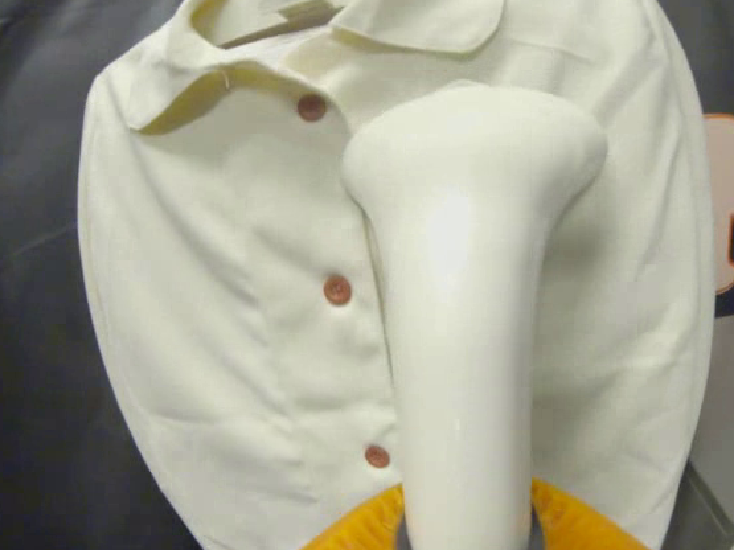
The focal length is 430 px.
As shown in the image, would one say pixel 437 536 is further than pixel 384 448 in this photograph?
No

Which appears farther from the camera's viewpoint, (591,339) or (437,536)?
(591,339)

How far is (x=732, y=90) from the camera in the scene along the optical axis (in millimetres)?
410

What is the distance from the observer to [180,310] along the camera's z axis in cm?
23.6

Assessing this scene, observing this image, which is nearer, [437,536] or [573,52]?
[437,536]

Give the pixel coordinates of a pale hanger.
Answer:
(290, 1)

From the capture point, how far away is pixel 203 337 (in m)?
0.233

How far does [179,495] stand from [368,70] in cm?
33.7

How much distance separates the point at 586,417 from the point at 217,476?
23.4 cm

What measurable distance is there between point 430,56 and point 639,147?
0.109m

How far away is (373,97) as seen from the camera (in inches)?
7.49

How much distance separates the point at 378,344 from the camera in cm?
20.3

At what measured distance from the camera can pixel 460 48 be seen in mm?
174

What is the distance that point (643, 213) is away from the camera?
166 millimetres

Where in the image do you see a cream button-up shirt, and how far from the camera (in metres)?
(230, 253), 0.221 metres

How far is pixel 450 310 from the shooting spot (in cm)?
8.9

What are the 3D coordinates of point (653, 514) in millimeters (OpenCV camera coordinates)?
(161, 165, 176)

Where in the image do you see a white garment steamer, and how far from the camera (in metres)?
(462, 345), 0.087 metres

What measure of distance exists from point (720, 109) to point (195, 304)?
683 millimetres

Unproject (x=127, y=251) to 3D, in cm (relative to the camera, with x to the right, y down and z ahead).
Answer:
(-15.3, -2.0, 24.4)
